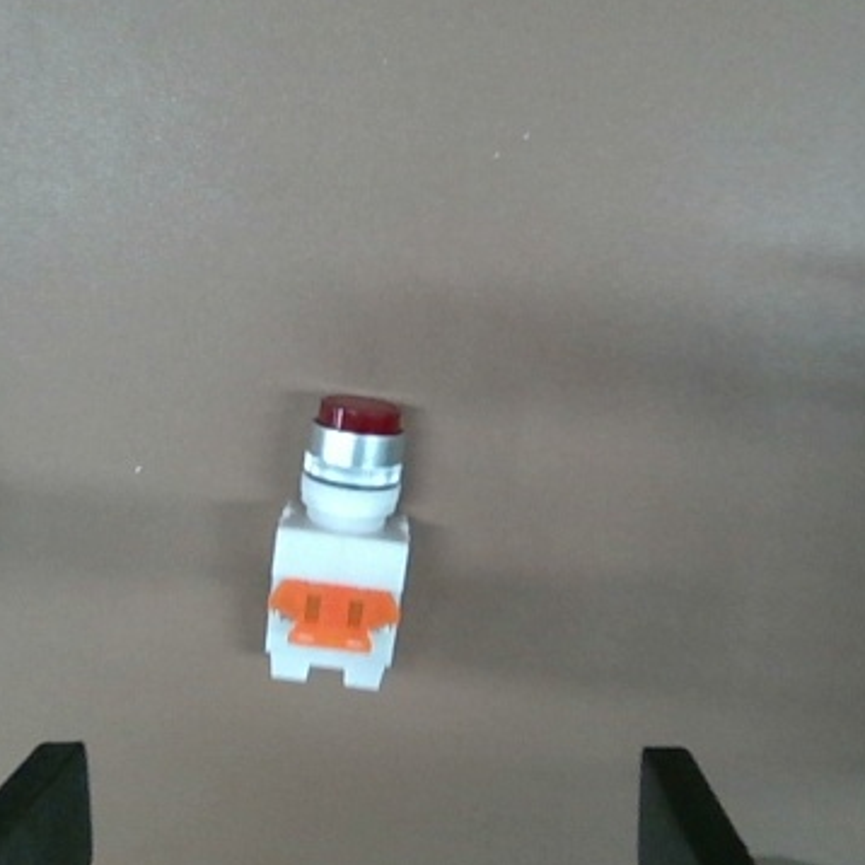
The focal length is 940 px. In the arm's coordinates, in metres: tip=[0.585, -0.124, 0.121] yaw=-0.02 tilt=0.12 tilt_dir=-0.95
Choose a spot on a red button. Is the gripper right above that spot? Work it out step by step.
Red button: at (346, 561)
Where the gripper would land: (360, 603)
Error right in the picture ≈ -0.003 m
Error up in the picture ≈ 0.012 m
Picture right, in the arm's axes = (cos(yaw), sin(yaw)) = (cos(-0.02), sin(-0.02)) = (1.000, -0.020)
Picture up, in the arm's axes = (-sin(yaw), cos(yaw)) = (0.020, 1.000)
Move = error right · picture right + error up · picture up = -0.003 · (1.000, -0.020) + 0.012 · (0.020, 1.000) = (-0.003, 0.012) m
New position = tip + move = (0.585, -0.124) + (-0.003, 0.012) = (0.582, -0.112) m
Distance to move = √((-0.003)² + 0.012²) = 0.012 m
Lined up (within 0.02 m)? 0.012 < 0.02, so yes
